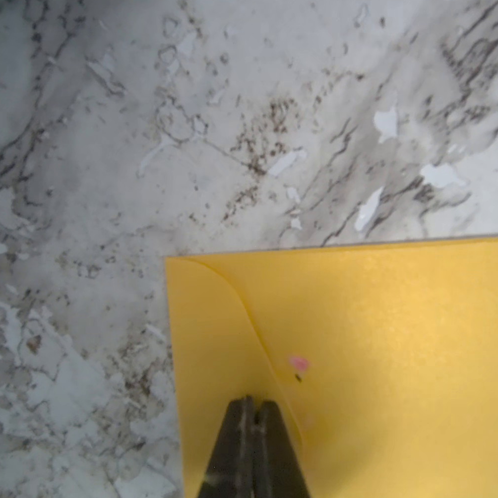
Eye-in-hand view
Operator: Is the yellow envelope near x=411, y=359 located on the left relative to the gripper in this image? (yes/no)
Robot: no
